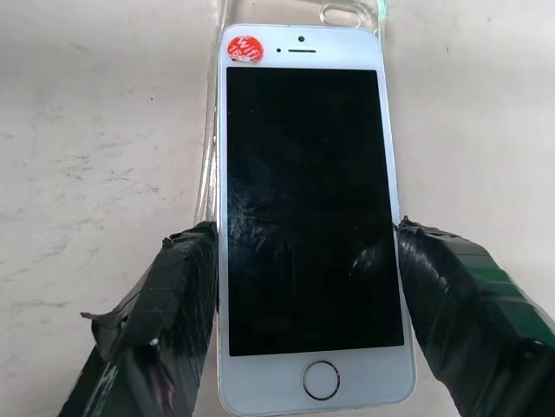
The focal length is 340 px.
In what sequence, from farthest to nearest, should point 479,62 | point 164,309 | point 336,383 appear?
1. point 479,62
2. point 336,383
3. point 164,309

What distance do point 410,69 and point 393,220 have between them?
6.6 centimetres

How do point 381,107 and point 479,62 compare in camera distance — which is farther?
point 479,62

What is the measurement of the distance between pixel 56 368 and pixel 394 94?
0.141m

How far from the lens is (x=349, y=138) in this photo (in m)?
0.106

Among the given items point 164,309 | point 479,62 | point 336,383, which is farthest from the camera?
point 479,62

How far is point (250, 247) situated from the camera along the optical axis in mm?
95

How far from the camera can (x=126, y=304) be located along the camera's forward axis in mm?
63

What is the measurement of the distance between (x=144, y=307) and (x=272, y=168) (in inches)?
2.12

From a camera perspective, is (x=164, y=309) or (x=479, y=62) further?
(x=479, y=62)

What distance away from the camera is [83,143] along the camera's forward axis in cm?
10.9

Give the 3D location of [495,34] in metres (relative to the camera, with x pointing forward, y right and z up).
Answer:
(0.137, 0.090, 0.070)

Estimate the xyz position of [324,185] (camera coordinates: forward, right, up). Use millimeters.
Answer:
(101, 15, 7)

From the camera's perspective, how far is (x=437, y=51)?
0.433 ft

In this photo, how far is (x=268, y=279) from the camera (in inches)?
3.66

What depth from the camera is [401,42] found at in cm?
13.1

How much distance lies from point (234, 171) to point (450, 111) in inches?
3.43

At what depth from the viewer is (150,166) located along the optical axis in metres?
0.110

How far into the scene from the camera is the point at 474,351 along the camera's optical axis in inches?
2.45

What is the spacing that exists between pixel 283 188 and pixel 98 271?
0.061 meters

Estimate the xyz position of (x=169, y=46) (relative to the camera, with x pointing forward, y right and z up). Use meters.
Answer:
(0.118, -0.036, 0.056)
